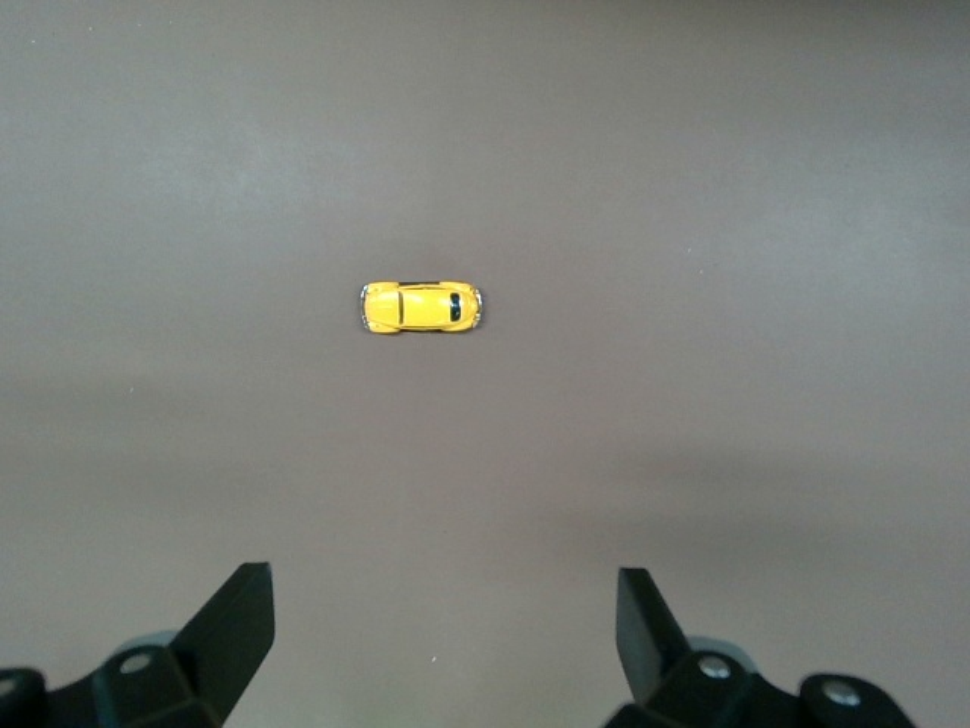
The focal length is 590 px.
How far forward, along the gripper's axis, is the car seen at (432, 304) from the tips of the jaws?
Roughly 0.377 m

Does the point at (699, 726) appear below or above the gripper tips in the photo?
Below

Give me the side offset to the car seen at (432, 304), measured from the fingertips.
Left: 0.036 m

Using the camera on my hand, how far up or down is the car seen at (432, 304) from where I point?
Up: 0.073 m

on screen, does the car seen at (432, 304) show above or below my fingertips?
Above

